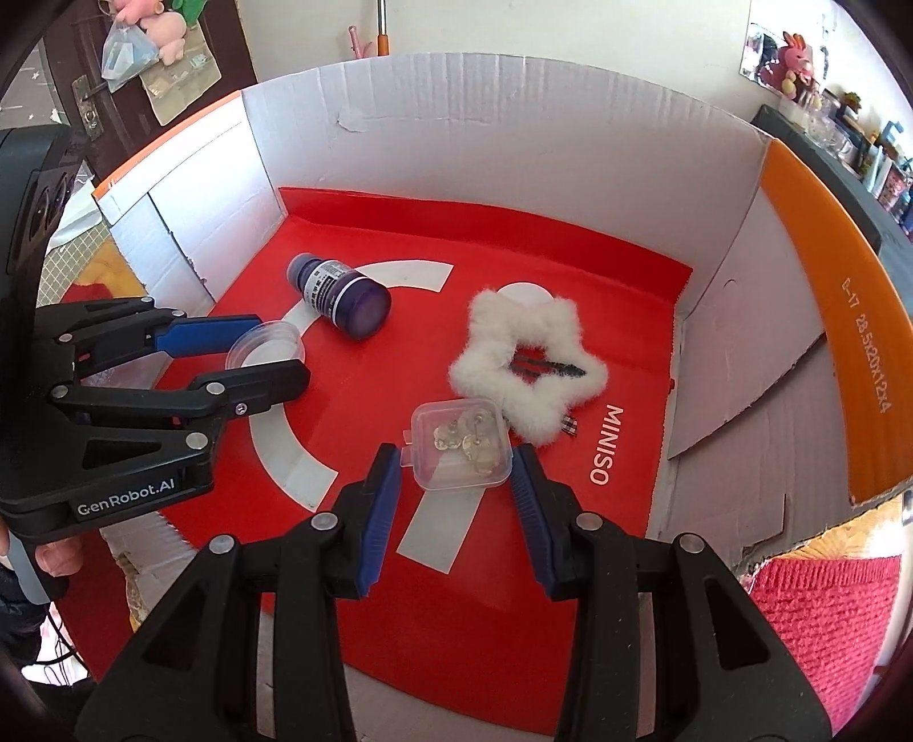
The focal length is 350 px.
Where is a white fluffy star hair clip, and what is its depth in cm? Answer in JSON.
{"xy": [572, 377], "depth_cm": 13.2}
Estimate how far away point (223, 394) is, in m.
0.101
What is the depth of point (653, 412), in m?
0.133
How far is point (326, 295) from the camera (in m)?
0.145
